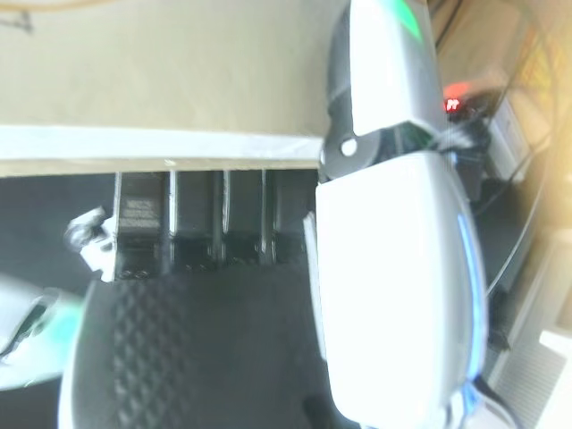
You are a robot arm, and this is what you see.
- the surface at (52, 189) distance from lens: 0.49 m.
- the surface at (474, 33) camera range: 0.42 m.
- the surface at (43, 201) or the surface at (500, 105) in front: The surface at (500, 105).
- depth of the surface at (525, 97): 0.38 m.
